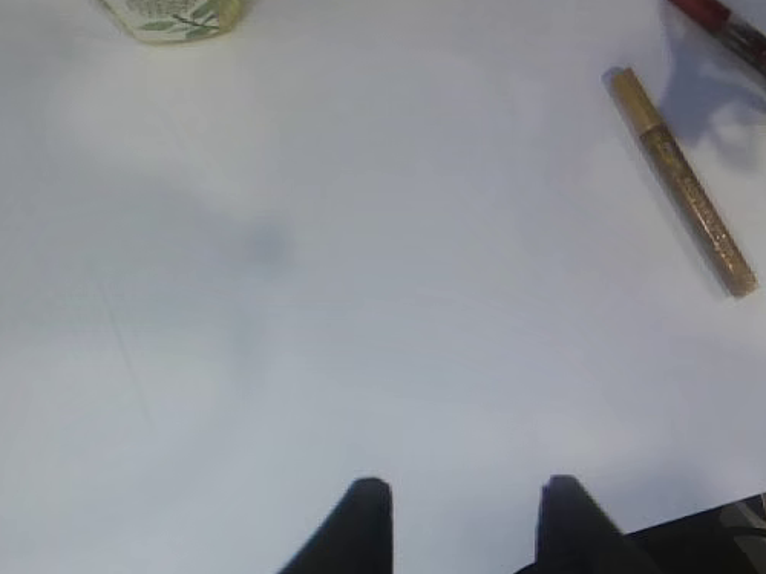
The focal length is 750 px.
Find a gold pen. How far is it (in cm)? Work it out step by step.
Location: (657, 141)
Edges: (617, 72), (747, 293)
Size in pixels = sqrt((747 - 617)^2 + (293 - 72)^2) = 256 px
True size: about 12.8 cm
Depth = focal length * true size / size in pixels = 750 * 12.8 / 256 = 37.5 cm
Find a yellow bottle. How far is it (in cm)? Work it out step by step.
Location: (157, 16)
Edges: (117, 16), (239, 16)
Size in pixels = 239 - 117 = 122 px
True size: about 5.6 cm
Depth = focal length * true size / size in pixels = 750 * 5.6 / 122 = 34.4 cm
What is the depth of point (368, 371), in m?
0.372
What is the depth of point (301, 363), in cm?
36.9
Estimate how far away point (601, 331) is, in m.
0.385
